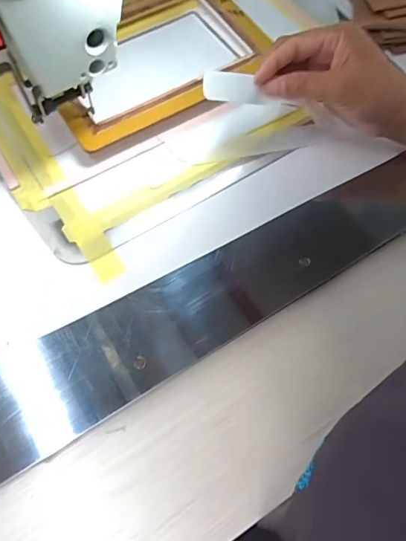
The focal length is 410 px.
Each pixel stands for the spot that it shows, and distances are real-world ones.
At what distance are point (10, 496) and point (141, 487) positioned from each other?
9.0 cm

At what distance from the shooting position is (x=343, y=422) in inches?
9.66

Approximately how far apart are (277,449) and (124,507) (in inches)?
4.55

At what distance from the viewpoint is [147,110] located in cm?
39.0

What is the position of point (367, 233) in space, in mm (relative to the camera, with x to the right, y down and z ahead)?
(146, -33, 379)

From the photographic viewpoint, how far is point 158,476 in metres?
0.292

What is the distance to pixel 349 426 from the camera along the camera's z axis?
240 millimetres

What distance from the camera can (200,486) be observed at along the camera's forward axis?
0.291 meters

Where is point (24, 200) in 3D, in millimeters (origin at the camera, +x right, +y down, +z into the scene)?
(-160, -63, 363)

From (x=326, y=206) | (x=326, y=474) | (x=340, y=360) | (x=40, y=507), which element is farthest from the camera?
(x=326, y=206)

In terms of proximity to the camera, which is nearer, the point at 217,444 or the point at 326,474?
the point at 326,474

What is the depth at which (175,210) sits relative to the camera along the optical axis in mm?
378

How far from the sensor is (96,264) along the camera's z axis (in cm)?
34.2

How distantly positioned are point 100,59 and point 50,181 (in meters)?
0.119

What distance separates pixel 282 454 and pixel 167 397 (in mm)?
92

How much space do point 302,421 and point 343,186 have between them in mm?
211

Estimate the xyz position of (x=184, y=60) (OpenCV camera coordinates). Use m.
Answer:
(-0.024, -0.254, 0.504)

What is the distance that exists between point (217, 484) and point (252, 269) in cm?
16.8

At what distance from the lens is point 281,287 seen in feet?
1.153

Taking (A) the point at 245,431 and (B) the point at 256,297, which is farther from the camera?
(B) the point at 256,297

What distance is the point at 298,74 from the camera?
0.347 meters

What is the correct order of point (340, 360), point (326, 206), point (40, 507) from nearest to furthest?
point (40, 507) < point (340, 360) < point (326, 206)

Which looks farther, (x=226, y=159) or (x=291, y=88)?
(x=226, y=159)
